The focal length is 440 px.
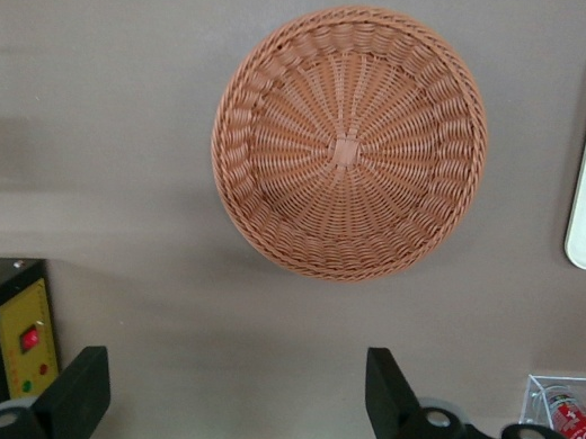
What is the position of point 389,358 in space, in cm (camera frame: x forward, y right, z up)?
(13.8, 3.0, -4.3)

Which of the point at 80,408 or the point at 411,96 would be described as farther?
the point at 411,96

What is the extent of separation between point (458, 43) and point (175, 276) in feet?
1.45

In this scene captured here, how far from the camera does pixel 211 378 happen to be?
60.8cm

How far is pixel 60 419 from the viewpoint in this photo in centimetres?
11.3

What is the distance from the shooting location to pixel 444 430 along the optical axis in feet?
0.33

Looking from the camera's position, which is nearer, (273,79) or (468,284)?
(273,79)

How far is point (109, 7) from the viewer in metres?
0.48

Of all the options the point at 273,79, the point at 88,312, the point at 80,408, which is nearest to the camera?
the point at 80,408

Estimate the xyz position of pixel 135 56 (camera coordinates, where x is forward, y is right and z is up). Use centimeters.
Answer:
(49.9, -18.4, 19.0)

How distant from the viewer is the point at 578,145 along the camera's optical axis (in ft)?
1.71

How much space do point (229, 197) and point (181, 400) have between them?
1.067ft

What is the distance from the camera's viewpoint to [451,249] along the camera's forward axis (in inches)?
21.82

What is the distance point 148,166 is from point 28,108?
160mm

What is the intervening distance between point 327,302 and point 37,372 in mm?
381

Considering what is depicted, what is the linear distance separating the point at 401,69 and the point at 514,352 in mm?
398

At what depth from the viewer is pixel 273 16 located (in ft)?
1.59

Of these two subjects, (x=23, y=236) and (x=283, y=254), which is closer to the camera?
(x=283, y=254)

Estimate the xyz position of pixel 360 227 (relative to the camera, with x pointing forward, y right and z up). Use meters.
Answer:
(0.534, 0.081, -0.010)

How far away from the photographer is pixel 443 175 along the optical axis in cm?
50.5

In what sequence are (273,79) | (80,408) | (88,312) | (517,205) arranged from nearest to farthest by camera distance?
(80,408)
(273,79)
(517,205)
(88,312)

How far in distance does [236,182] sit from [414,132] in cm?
21.2

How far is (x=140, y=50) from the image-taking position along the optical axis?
49.7 centimetres
